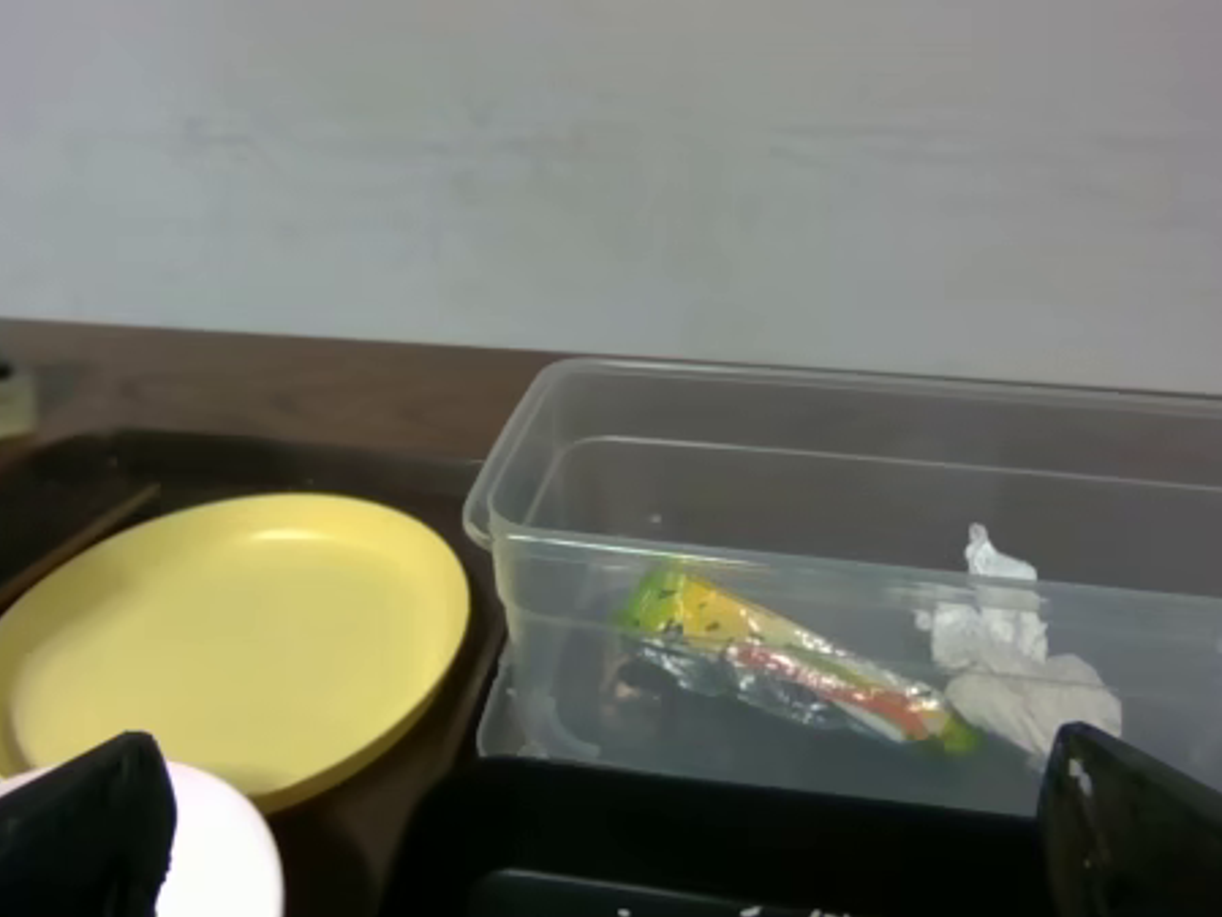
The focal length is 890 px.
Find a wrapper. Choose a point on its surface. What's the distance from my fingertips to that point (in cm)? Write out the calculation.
Where the fingertips would meet: at (586, 810), depth: about 9.5 cm
Wrapper: at (733, 651), depth: about 28.2 cm
Ahead = object depth - fingertip depth = 28.2 - 9.5 = 18.7 cm
Right of the fingertips: about 4.6 cm
Down from the fingertips: about 1.8 cm
Total distance = sqrt(ahead^2 + right^2 + down^2) = sqrt(18.7^2 + 4.6^2 + 1.8^2) = 19.3 cm
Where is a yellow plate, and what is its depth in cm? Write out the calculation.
Position in the image: (249, 629)
Opposite edges: (4, 617), (444, 670)
Size in pixels = sqrt((444 - 4)^2 + (670 - 617)^2) = 443 px
Real size: about 17.8 cm
Distance from the camera = focal length * real size / size in pixels = 890 * 17.8 / 443 = 35.8 cm
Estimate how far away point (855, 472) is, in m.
0.353
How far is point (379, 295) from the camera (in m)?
0.632
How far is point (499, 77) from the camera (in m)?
0.544
